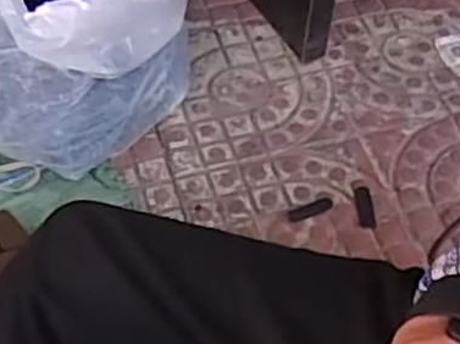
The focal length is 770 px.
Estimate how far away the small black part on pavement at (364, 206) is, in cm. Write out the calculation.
Edges: (359, 184), (369, 229)
Actual size: about 5.6 cm
Size in the image = sqrt((369 - 359)^2 + (229 - 184)^2) = 46 px
Distance from the camera = focal length * actual size / size in the image = 770 * 5.6 / 46 = 93.7 cm
